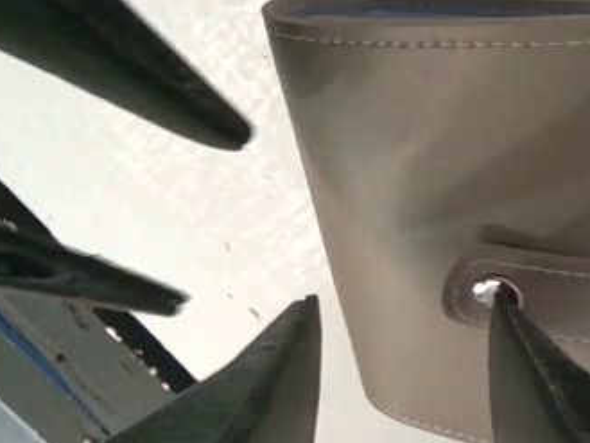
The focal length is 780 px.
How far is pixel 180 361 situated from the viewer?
0.282 meters

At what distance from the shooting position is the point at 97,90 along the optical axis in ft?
0.478

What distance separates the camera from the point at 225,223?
0.731 feet

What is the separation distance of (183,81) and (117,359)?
191 millimetres

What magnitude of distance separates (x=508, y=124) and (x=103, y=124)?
134 mm

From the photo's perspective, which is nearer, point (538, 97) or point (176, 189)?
point (538, 97)

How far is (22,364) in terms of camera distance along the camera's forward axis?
0.341 metres

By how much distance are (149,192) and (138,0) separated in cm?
6.1

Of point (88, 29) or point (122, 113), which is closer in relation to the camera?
point (88, 29)

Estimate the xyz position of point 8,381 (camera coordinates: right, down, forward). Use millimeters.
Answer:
(-124, 70, 360)

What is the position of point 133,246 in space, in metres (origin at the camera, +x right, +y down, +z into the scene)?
(-0.050, 0.008, 0.254)

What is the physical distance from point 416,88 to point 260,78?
0.060 m

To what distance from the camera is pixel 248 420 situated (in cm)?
8.9

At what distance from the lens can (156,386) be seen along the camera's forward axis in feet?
0.974

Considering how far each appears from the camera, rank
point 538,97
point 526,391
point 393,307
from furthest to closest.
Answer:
point 393,307 > point 538,97 > point 526,391

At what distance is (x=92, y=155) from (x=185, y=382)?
96 mm

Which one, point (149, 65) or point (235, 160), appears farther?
point (235, 160)

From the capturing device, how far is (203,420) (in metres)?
0.090

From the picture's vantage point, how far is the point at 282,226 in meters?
0.211

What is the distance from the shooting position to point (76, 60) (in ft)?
0.416

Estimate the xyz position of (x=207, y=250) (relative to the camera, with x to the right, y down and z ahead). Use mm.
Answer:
(-25, 8, 234)

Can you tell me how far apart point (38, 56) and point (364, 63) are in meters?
0.054

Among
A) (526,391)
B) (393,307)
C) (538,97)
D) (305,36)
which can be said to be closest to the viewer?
(526,391)
